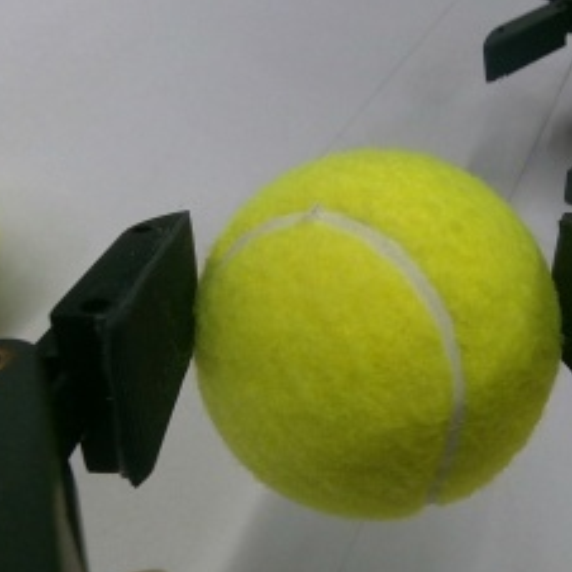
The tennis ball located at (x=378, y=307) — how wide is it in reality?
6.5 centimetres
